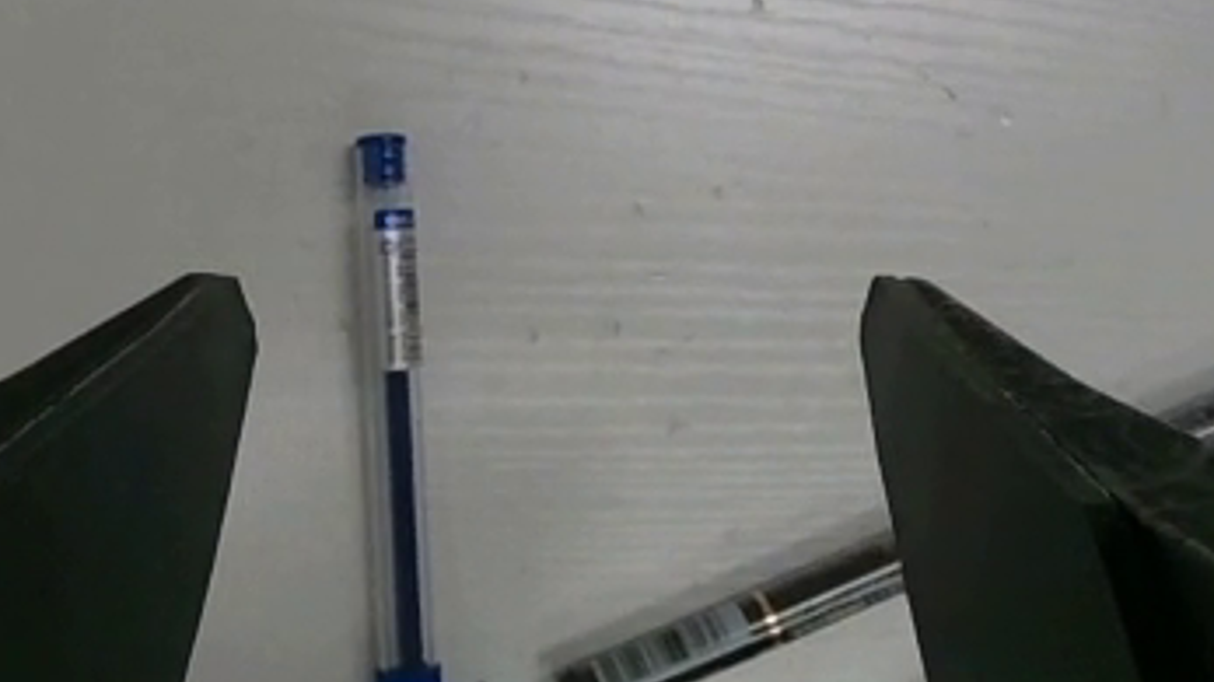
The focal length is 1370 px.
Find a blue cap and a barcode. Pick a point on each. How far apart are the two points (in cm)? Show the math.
Blue cap: at (379, 148), depth ~ 21.6 cm
Barcode: at (631, 666), depth ~ 21.9 cm
Difference in the image plane ~ 9.2 cm
Depth difference = 21.9 - 21.6 = 0.3 cm
Distance = sqrt(difference in the image plane**2 + depth difference**2) = sqrt(9.2**2 + 0.3**2) = 9.2 cm
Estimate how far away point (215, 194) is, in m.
0.215
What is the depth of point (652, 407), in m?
0.229
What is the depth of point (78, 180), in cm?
21.0
